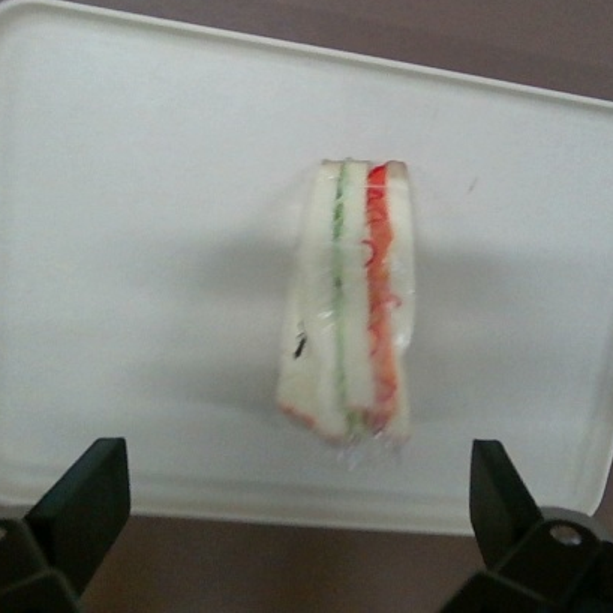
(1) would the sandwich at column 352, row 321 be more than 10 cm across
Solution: No
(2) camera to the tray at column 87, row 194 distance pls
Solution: Somewhere near 30 cm.
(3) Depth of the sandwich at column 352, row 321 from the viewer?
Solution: It's about 28 cm away.
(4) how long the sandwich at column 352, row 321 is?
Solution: It comes to about 14 cm.
